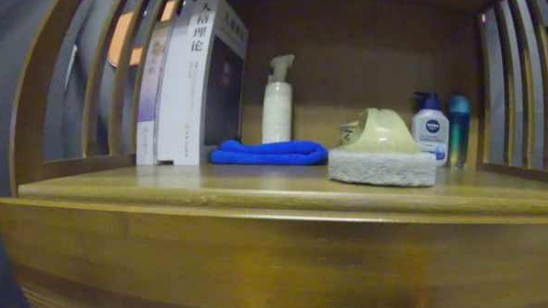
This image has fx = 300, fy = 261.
| the countertop stand books at x=190, y=84 z distance from camera (cm) | 35.9 |
| the pale green holder at x=381, y=152 z distance from camera (cm) | 17.2 |
| pixel x=351, y=33 z distance from camera (cm) | 48.6 |
| the white pump bottle at x=277, y=102 z distance from camera (cm) | 46.1 |
| pixel x=529, y=157 z distance from camera (cm) | 28.6 |
| pixel x=546, y=299 z distance from camera (cm) | 10.1 |
